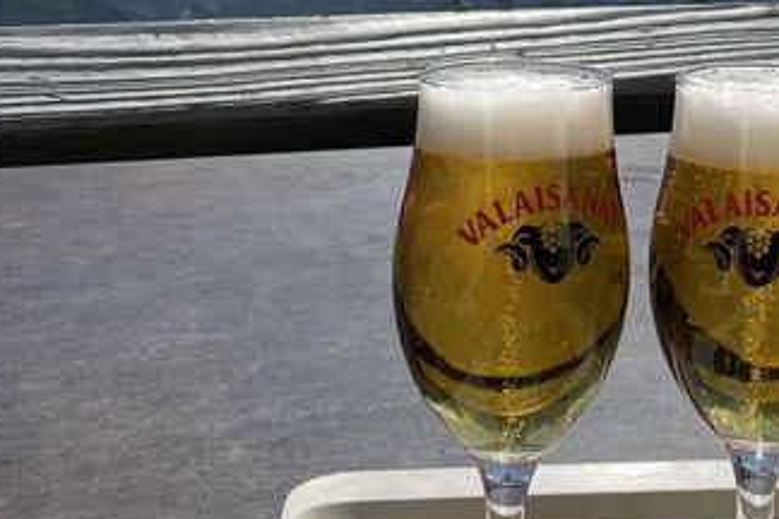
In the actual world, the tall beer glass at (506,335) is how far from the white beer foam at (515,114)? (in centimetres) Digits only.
6.8
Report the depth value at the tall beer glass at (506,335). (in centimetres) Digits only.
64.7
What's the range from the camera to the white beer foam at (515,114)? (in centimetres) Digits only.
66.0
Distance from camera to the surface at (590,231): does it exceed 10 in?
Yes
